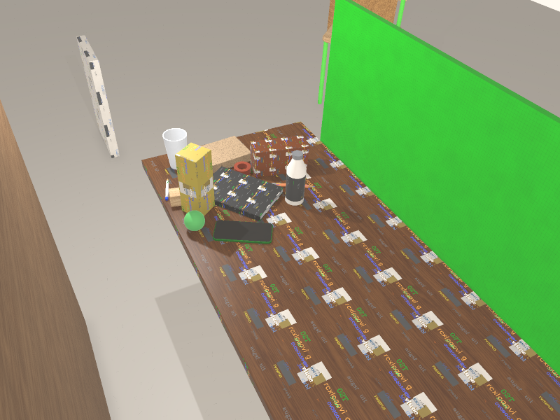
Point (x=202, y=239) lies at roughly 1.30 meters from the camera.
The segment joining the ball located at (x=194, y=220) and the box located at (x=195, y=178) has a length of 0.11 meters.
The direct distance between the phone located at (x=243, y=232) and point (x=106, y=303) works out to 0.96 meters.
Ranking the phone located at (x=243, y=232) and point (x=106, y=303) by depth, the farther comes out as point (x=106, y=303).
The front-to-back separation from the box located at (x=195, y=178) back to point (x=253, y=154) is 0.21 meters.
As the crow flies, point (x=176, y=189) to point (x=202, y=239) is 0.19 meters.
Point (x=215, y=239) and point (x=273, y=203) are 0.22 meters apart.
